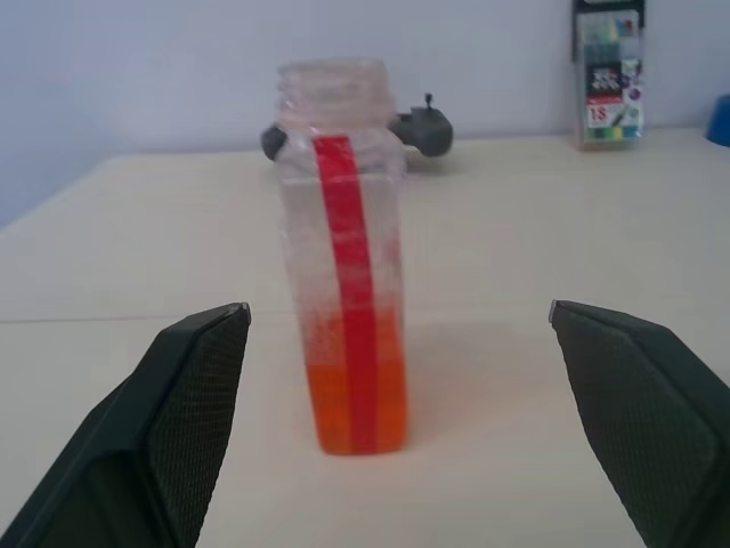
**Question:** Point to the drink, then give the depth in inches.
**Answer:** (357, 405), 7.5 in

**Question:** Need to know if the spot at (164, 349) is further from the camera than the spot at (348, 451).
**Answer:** No

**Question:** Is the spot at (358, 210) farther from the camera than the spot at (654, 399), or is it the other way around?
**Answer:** The spot at (358, 210)

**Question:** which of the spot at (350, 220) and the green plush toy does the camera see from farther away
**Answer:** I can't tell, because I don't see any green plush toy.

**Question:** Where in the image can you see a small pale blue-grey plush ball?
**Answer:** I don't see the small pale blue-grey plush ball anywhere in the frame.

